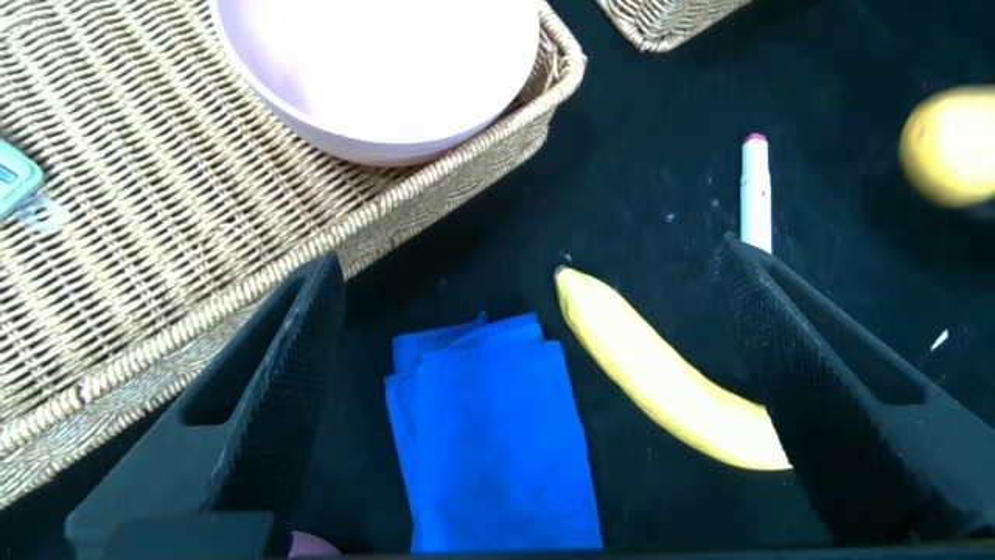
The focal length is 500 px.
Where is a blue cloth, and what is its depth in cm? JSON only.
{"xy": [490, 436], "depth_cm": 23.3}
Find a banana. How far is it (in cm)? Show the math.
Position in the image: (669, 381)
Edges: (558, 296), (780, 469)
Size in pixels = sqrt((780 - 558)**2 + (469 - 296)**2) = 281 px
Actual size ~ 15.1 cm
Depth = focal length * actual size / size in pixels = 500 * 15.1 / 281 = 26.9 cm
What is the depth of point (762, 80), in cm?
36.7
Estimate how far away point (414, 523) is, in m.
0.24
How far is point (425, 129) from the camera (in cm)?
28.0
